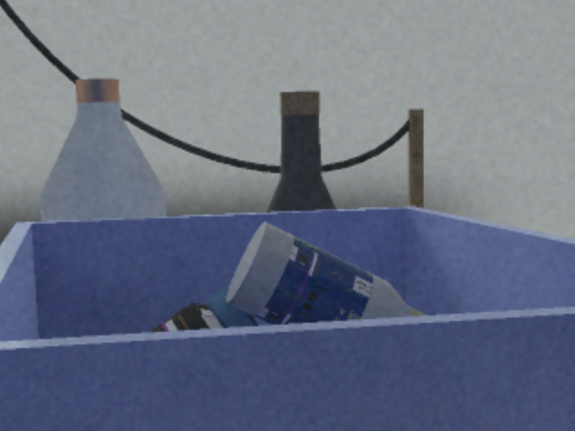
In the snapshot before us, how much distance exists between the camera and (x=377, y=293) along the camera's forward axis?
457 mm

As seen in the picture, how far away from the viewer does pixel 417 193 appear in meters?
0.842

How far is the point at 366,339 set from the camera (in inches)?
10.12

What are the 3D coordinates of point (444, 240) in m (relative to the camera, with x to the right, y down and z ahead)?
(0.093, 0.015, 0.579)

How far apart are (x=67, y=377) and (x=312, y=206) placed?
0.493 m

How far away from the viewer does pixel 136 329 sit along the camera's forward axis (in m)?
0.615

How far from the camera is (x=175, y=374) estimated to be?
247mm

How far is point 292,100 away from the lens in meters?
0.729

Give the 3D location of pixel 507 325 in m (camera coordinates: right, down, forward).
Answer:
(0.060, 0.030, 0.265)

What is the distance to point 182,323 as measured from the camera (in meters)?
0.472

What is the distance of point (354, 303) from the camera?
45.0cm

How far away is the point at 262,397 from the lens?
25.2cm

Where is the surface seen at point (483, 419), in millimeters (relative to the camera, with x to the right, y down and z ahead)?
(54, 56, 266)
